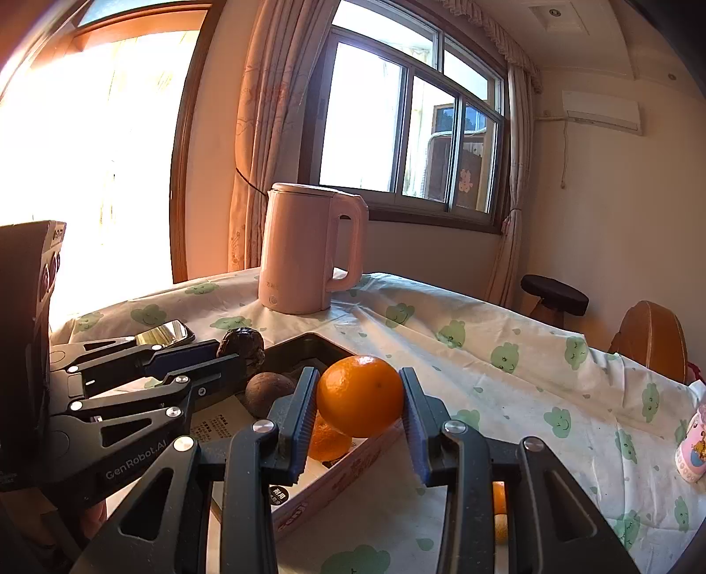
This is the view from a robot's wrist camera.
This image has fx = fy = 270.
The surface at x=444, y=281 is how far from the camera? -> 1.868 m.
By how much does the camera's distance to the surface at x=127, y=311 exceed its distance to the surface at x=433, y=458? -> 0.260 m.
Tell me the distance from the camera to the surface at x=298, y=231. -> 0.414 m.
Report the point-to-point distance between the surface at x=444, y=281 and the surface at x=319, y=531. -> 1.877 m.
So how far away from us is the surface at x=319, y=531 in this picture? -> 0.140 m.
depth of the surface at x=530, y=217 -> 2.046 m.
